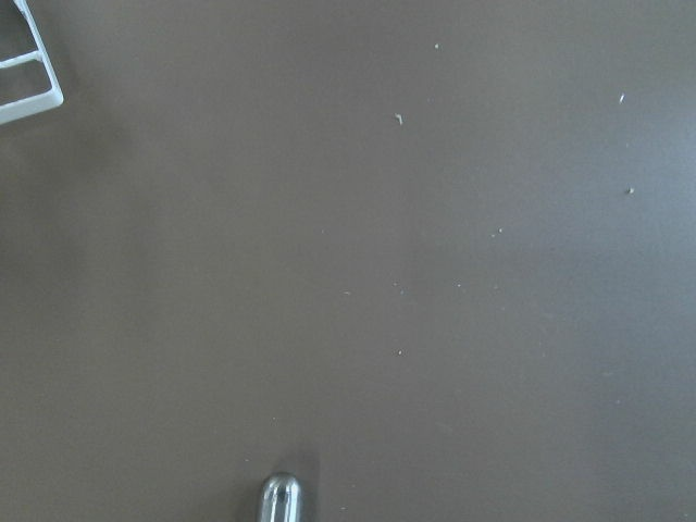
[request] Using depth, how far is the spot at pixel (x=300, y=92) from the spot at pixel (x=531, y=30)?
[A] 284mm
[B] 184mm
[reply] B
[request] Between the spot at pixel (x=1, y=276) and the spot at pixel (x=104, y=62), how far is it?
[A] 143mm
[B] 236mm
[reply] A
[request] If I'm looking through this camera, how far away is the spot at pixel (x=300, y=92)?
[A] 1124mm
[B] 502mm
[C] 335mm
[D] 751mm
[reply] C
